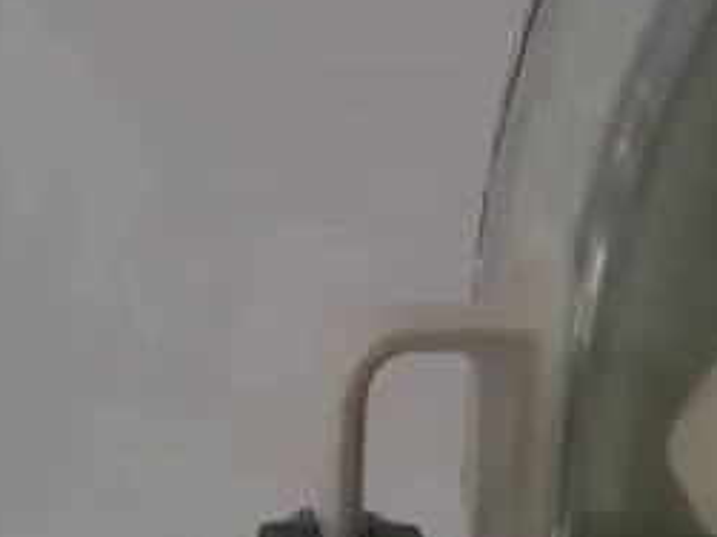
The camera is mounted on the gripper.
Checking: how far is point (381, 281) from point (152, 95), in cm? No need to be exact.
16 centimetres.

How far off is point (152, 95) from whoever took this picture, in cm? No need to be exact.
48 centimetres.

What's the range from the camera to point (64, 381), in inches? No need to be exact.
20 inches.

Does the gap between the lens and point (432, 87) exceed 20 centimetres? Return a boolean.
True

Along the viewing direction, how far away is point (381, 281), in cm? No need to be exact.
51 centimetres.

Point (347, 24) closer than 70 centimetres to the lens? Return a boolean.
True

